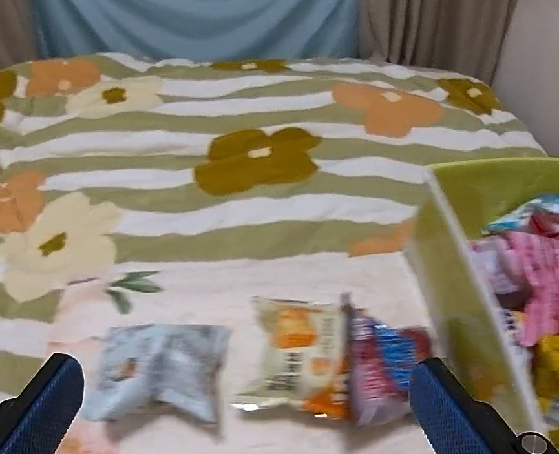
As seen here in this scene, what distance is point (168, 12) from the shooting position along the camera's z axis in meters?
1.313

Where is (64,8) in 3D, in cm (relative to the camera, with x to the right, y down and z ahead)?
(-80.7, -86.5, 120.5)

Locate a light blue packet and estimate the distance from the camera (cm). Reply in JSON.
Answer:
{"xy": [157, 369], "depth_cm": 28.3}

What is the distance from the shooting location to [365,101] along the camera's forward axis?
988 mm

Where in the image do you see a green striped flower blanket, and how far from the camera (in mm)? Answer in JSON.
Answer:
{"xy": [183, 162], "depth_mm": 853}

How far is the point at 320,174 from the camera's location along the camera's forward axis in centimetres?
81.9

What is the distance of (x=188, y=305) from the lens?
0.399 m

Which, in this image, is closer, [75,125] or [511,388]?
[511,388]

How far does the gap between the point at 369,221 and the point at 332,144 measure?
24.2 centimetres

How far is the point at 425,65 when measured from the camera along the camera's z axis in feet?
4.737

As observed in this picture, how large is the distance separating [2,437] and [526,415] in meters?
0.281

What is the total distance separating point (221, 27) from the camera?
1.384 metres

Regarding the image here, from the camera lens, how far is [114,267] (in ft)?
2.176

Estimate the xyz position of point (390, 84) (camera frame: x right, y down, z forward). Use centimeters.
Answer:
(34.6, -44.3, 114.9)

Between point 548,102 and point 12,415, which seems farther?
point 548,102

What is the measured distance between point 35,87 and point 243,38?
2.628 feet

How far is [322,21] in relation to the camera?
1.406 metres

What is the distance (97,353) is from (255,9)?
1384 millimetres

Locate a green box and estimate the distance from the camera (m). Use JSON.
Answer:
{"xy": [494, 174], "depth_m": 0.395}

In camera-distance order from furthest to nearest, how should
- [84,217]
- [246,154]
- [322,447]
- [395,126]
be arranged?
[395,126], [246,154], [84,217], [322,447]
